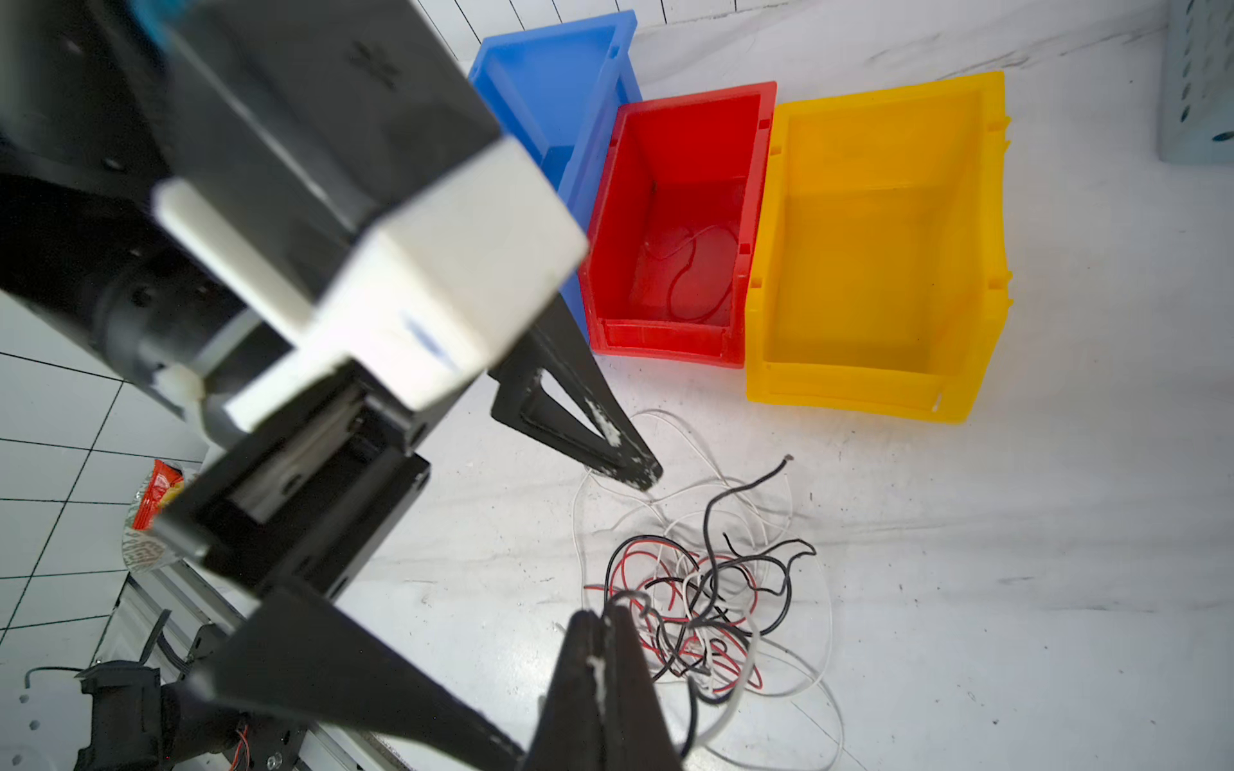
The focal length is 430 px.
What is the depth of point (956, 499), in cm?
25.9
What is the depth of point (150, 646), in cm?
48.0
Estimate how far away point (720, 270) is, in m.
0.358
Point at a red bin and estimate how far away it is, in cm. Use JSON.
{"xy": [666, 342], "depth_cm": 32.2}
